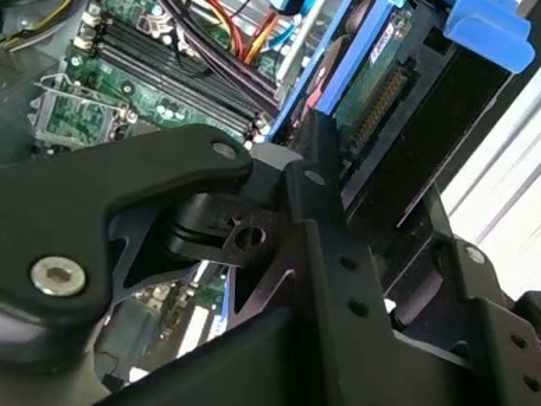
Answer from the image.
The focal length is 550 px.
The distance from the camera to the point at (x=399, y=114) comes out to 128 millimeters.
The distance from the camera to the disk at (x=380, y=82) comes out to 133 millimeters.
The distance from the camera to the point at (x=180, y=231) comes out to 107 millimeters.
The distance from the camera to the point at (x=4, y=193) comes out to 78 millimeters.
